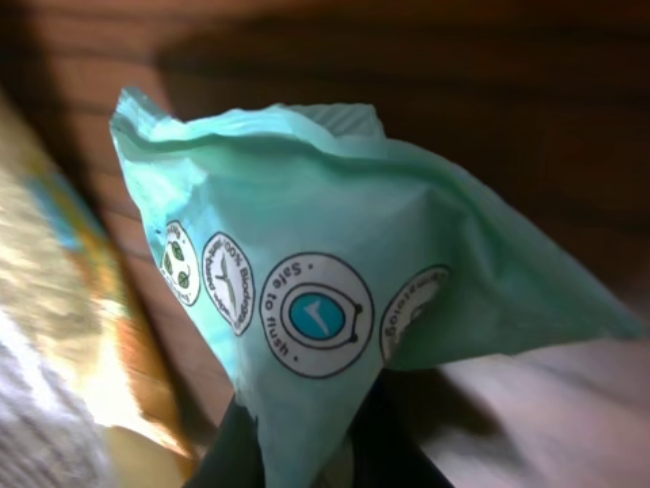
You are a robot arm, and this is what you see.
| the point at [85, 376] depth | 12.9 cm |
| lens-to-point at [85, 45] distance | 8.7 cm |
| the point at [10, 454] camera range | 12.3 cm |
